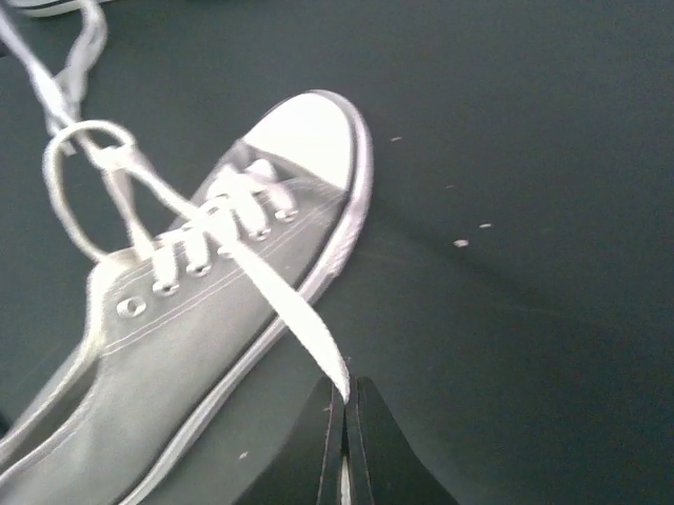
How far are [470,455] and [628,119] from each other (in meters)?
0.216

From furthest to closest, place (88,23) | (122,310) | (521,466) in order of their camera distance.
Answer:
(88,23), (521,466), (122,310)

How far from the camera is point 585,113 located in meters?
0.251

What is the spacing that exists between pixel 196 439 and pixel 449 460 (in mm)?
128

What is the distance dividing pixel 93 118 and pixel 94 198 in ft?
0.229

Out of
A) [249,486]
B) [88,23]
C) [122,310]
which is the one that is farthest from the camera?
[88,23]

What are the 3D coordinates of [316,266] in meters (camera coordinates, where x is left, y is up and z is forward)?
(0.008, -0.007, 0.214)

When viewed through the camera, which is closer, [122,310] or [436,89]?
[122,310]

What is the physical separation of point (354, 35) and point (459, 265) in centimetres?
18.7

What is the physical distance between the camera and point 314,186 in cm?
21.1

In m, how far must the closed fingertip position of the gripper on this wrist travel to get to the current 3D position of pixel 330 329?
0.132

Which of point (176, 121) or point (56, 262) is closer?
point (56, 262)

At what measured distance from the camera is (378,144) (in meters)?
0.263

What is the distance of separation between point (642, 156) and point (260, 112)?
0.238 metres

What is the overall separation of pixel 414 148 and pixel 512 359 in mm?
136

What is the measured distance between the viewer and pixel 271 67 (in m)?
0.297

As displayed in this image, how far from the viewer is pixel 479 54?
0.907ft

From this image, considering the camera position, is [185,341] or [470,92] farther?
[470,92]

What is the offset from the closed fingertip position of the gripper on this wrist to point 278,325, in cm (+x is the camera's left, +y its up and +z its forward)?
(2.8, 0.0, 9.8)

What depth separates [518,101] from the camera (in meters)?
0.260

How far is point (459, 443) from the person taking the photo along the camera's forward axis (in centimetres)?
19.9

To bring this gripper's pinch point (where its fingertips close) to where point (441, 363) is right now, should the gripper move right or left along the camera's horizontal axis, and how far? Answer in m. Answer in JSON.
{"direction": "right", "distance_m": 0.054}

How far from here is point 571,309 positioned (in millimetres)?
213

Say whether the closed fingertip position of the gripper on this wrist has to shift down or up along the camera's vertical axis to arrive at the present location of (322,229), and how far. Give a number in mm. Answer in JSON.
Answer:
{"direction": "up", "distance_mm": 46}

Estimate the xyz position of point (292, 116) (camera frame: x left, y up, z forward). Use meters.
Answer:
(0.023, 0.077, 0.232)

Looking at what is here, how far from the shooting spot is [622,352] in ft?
0.665

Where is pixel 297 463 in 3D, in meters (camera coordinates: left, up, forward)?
(0.005, -0.032, 0.062)
